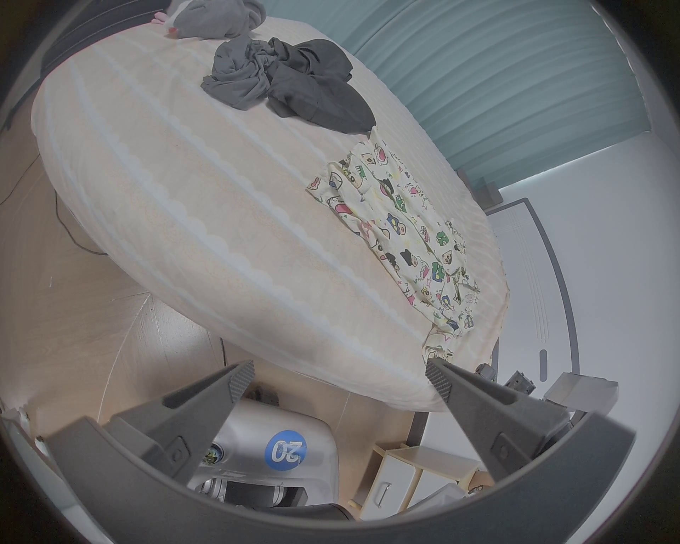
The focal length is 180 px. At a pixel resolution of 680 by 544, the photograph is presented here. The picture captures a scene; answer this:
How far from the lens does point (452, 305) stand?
0.43 meters

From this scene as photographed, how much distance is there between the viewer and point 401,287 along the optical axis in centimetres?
32.1

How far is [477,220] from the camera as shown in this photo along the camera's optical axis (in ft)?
2.75

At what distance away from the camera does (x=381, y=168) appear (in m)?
0.39

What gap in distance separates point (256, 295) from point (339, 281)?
10.6 cm

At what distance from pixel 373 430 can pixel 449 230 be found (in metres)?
0.95

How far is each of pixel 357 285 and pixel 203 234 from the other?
199 millimetres

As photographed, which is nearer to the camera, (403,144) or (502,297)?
(403,144)

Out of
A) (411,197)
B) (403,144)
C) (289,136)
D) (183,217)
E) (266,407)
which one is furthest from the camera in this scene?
(403,144)

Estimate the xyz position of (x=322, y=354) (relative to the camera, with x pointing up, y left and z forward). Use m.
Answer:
(-0.108, 0.022, 0.229)

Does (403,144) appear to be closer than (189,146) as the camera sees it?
No

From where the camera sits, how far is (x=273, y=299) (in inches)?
7.48

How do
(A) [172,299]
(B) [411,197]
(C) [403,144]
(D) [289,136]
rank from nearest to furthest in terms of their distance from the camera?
(A) [172,299], (D) [289,136], (B) [411,197], (C) [403,144]

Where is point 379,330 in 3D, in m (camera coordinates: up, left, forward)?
(-0.089, -0.062, 0.271)

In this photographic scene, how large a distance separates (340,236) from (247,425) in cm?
39.3

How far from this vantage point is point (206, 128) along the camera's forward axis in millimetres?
168

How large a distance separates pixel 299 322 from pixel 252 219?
12.9cm

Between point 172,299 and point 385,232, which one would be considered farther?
point 385,232

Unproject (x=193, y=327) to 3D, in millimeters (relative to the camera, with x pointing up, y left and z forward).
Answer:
(-162, 428, 440)

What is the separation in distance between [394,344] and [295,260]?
208 mm

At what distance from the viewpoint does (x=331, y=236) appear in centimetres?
25.4

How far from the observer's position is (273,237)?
202mm

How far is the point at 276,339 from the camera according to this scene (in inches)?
8.10
